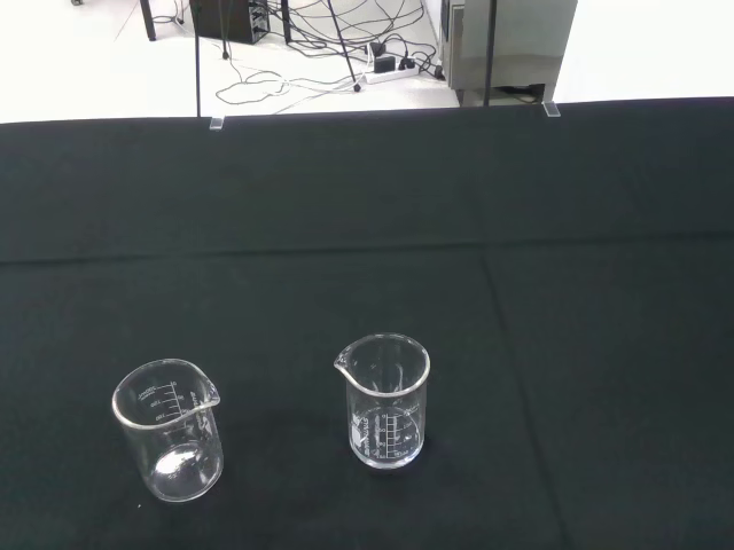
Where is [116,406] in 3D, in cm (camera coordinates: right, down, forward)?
(-18.8, 9.7, 52.2)

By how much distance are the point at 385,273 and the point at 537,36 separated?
1.694m

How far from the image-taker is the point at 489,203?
2.859 feet

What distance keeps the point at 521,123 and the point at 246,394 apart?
0.610m

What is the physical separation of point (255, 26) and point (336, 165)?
7.006ft

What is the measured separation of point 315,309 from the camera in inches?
28.64

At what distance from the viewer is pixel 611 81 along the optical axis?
1.814 meters

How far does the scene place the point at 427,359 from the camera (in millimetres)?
539

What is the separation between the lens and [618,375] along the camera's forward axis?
2.147 ft

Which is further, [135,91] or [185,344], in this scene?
[135,91]

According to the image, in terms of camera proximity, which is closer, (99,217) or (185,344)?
(185,344)

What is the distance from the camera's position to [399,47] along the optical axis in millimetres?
2826

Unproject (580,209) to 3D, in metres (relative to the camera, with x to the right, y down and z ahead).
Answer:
(0.257, -0.082, 0.860)

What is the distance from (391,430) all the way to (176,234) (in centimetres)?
41.4

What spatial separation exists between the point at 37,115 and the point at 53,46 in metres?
0.590

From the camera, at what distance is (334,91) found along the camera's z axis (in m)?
2.544

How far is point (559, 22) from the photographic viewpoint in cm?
217.6

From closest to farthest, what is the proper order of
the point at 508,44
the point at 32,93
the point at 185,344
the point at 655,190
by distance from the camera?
the point at 185,344 < the point at 655,190 < the point at 508,44 < the point at 32,93

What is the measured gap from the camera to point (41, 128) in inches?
40.64

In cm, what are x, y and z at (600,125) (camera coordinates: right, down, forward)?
(33.1, -21.8, 101.6)

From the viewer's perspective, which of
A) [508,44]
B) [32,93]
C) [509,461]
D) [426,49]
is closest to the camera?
[509,461]

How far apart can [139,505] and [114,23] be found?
9.535 ft

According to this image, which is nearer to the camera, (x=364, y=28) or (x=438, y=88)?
(x=438, y=88)
